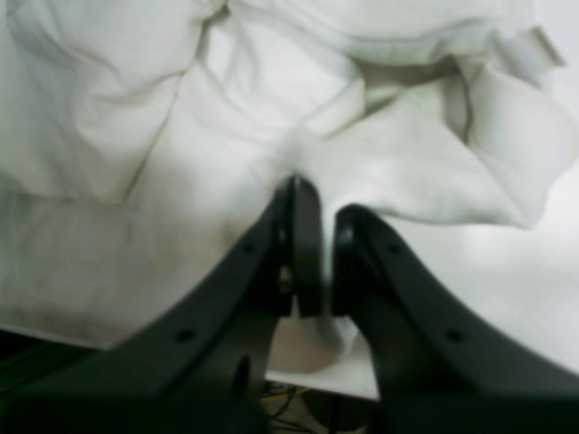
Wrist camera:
At what distance from the camera does the spot at pixel (179, 289) appear? In m, please. Digits only.
0.150
Give me the depth of the cloth at pixel (237, 150). In m, please. Digits only.
0.137
Distance of the spot at pixel (75, 242) from camera < 0.23 meters? True or false?
true
How far away from the viewer does the spot at pixel (146, 301) sit? In m, please. Digits only.
0.155
Looking at this photo, what's the depth of the spot at pixel (208, 67)? In m, please. Digits only.
0.135
